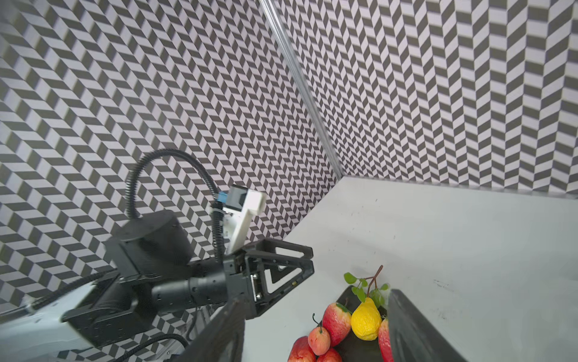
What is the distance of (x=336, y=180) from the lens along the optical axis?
905 mm

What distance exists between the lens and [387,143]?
62.3 cm

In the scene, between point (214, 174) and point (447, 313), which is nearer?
point (447, 313)

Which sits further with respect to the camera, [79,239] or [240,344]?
[79,239]

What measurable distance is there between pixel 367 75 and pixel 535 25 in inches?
11.58

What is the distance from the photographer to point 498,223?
42.0 centimetres

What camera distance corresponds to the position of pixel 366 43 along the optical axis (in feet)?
1.613

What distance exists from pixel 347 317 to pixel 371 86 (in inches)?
20.60

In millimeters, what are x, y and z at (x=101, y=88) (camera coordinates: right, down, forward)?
(-449, -202, 461)

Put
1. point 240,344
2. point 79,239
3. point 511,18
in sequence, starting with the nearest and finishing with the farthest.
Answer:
point 240,344
point 511,18
point 79,239

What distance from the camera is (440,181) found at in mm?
573

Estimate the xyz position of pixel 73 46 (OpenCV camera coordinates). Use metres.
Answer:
(-0.477, -0.270, 0.429)

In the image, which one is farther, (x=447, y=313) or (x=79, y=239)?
(x=79, y=239)

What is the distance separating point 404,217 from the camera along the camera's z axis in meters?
0.538

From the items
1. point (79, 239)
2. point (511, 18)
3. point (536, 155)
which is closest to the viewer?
point (511, 18)

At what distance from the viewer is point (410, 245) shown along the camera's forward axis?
47.3 centimetres

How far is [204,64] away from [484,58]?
0.651 metres

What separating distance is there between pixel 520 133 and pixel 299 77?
60.4cm

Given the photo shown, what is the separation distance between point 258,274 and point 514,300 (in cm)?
40.8

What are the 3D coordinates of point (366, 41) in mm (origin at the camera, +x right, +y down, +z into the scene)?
(164, -321, 488)

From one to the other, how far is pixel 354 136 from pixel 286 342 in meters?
0.587

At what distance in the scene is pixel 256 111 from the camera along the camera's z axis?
27.02 inches

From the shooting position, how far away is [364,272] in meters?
0.473
